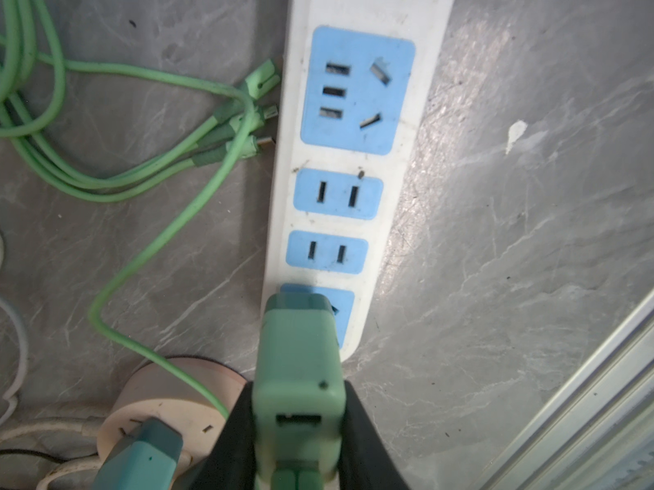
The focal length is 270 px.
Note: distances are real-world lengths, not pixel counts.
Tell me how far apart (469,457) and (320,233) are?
234mm

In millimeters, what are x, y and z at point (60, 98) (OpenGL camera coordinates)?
(-110, 57, -101)

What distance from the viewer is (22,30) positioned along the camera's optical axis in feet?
0.294

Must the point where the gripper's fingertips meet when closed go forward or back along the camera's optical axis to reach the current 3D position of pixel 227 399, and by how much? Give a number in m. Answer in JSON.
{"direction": "forward", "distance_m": 0.065}

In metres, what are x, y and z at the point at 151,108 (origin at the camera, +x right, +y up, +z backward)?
(-0.079, 0.057, -0.114)

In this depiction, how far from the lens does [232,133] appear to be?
11.6 cm

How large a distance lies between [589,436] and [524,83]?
0.252 m

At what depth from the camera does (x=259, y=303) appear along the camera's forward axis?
159mm

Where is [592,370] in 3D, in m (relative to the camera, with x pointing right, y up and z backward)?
(0.173, -0.077, -0.204)

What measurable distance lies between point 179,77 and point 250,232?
0.072 meters

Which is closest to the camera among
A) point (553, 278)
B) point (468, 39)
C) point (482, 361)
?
point (468, 39)

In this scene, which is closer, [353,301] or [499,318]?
[353,301]

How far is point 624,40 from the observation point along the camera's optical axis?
12.6cm

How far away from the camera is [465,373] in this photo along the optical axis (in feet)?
0.641

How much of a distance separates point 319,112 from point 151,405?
6.55 inches

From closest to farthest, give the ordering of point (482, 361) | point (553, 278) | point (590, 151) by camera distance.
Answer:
point (590, 151)
point (553, 278)
point (482, 361)

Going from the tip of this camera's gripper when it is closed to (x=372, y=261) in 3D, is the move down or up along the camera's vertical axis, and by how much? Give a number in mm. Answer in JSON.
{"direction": "up", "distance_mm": 43}

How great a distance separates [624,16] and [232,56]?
0.520 feet

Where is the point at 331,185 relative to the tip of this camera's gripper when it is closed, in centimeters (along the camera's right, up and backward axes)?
(1.2, 7.0, -0.7)

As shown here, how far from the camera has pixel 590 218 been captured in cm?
15.8

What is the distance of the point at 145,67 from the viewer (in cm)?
10.8

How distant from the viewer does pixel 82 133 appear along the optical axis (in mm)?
114

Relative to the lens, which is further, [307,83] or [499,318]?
[499,318]

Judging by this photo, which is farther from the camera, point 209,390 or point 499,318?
point 499,318

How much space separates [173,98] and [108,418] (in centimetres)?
16.8

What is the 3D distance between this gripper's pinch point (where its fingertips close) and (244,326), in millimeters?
81

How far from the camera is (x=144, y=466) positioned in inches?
5.10
